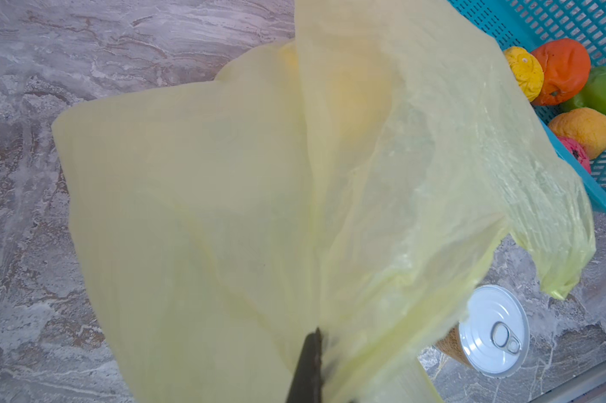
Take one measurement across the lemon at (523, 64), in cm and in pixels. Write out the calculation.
Physical size: about 5.9 cm
Edge pixels: (515, 46), (538, 94)
Size in the image = sqrt((538 - 515)^2 + (94 - 46)^2) = 53 px
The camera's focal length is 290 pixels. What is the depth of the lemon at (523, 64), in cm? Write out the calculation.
Distance = focal length * physical size / size in the image = 290 * 5.9 / 53 = 32.3 cm
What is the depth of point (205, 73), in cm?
32.5
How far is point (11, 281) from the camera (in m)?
0.249
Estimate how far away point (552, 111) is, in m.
0.416
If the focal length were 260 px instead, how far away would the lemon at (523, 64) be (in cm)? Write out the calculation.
Distance = focal length * physical size / size in the image = 260 * 5.9 / 53 = 28.9 cm
